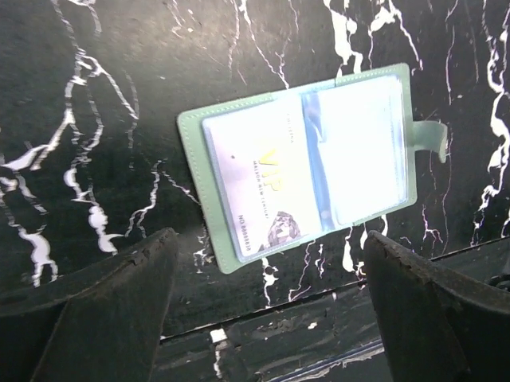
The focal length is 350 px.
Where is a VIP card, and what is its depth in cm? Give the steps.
Pixel: (262, 189)
Endpoints: (250, 107), (286, 242)
Span in the image = sqrt((286 - 250)^2 + (242 - 107)^2) = 140 px
Actual span: about 9.0 cm
Depth = focal length * actual span / span in the image = 350 * 9.0 / 140 = 22.5 cm
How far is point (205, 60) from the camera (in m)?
0.192
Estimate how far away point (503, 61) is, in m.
0.267
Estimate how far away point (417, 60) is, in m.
0.240
